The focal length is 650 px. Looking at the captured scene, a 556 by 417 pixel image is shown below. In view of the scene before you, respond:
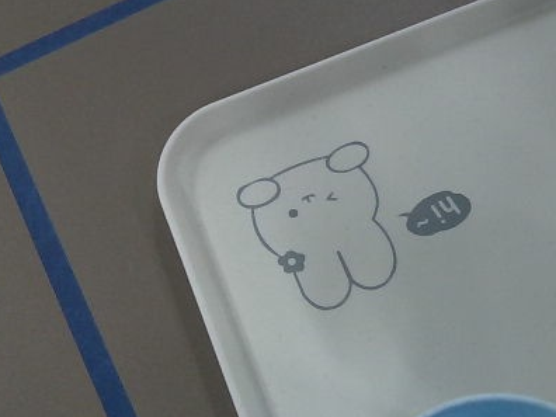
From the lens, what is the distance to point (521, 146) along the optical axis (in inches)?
10.91

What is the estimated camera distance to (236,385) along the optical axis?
24.8 cm

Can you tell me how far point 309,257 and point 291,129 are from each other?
0.059m

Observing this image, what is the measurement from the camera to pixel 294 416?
0.247 m

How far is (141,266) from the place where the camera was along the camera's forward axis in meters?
0.272

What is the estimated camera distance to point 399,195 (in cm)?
27.3

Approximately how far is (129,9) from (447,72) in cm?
15.3

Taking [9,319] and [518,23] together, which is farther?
[518,23]

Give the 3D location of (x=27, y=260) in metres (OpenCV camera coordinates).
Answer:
(-0.104, 0.022, 0.276)

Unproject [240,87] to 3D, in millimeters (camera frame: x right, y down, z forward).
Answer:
(-17, -55, 298)

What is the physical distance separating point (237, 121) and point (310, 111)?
1.29 inches

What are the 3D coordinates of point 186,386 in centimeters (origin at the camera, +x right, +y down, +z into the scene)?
(-3.5, 6.9, 25.4)

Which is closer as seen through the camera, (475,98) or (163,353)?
(163,353)

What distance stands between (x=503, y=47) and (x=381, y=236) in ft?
0.352

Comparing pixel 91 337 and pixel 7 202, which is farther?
pixel 7 202

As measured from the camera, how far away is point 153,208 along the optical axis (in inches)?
11.04

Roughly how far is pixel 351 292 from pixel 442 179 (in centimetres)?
6.3

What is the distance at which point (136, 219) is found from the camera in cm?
27.9

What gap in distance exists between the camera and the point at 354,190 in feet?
0.904

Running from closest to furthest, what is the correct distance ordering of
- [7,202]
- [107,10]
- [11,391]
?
1. [11,391]
2. [7,202]
3. [107,10]

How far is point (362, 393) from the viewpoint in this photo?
248 millimetres

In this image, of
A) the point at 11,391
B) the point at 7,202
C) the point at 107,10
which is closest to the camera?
the point at 11,391

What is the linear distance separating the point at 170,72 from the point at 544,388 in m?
0.207
